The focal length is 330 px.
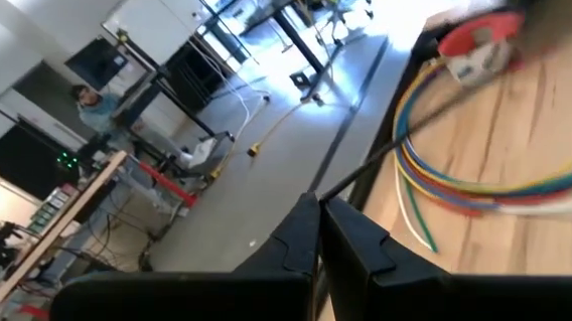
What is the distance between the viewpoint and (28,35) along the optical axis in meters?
3.369

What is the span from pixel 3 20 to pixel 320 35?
321.2 cm

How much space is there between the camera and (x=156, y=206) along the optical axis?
3.203m

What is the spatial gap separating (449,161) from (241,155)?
8.600ft

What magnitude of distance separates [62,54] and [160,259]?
2.534m

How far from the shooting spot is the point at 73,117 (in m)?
3.266

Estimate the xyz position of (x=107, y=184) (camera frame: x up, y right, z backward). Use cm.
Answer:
(-20.7, -152.9, -277.1)

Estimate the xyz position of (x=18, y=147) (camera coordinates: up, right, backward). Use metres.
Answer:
(0.103, -2.114, -2.545)

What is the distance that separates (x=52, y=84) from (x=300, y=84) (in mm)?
2467

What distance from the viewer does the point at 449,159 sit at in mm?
411

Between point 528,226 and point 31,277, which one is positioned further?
point 31,277

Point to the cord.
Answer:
(335, 190)

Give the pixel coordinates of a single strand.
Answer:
(403, 145)

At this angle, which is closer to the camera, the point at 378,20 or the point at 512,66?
the point at 512,66

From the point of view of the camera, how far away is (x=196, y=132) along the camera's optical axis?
12.706 ft

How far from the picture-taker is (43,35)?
339.3 centimetres

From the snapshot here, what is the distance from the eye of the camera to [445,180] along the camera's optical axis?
0.387 meters

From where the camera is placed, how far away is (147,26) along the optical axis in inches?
138.79

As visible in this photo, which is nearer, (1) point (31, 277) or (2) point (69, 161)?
(1) point (31, 277)
